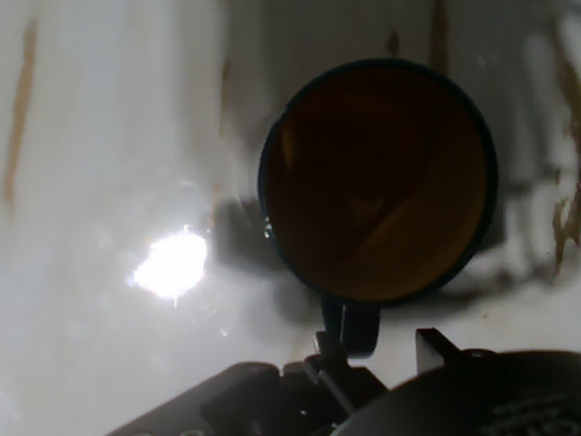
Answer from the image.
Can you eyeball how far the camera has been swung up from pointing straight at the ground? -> 8°
